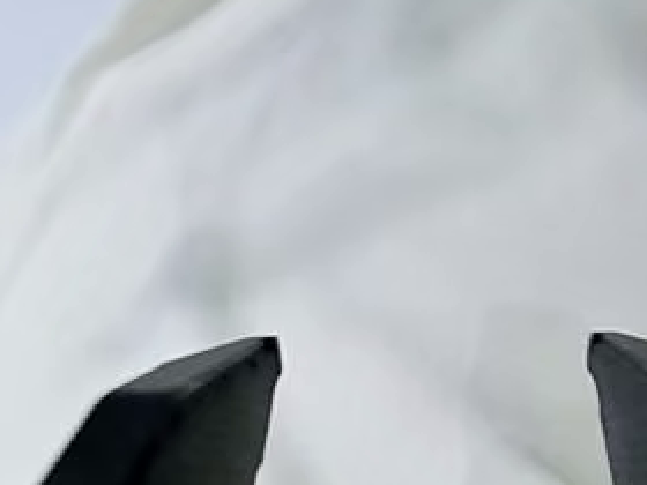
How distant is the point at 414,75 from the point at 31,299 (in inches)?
7.76

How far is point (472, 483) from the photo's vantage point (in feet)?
0.46

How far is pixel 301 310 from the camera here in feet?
0.66

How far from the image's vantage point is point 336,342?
187mm

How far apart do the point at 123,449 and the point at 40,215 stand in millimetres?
299

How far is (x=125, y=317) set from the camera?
263 mm

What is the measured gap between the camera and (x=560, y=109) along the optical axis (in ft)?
0.55

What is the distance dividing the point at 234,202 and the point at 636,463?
0.19 meters

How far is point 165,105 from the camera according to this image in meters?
0.31

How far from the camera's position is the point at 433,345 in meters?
0.17

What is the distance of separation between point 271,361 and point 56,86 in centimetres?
32.5

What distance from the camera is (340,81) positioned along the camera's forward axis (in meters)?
0.23

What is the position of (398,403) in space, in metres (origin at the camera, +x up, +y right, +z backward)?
(-0.038, 0.017, -0.164)

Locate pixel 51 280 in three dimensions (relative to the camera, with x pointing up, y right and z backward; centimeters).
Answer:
(-1.8, -10.6, -31.5)

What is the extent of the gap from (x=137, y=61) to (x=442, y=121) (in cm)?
19.0

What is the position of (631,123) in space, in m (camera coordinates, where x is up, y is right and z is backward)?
(0.027, 0.068, -0.149)

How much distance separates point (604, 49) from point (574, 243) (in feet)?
0.16

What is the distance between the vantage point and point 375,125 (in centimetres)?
21.3
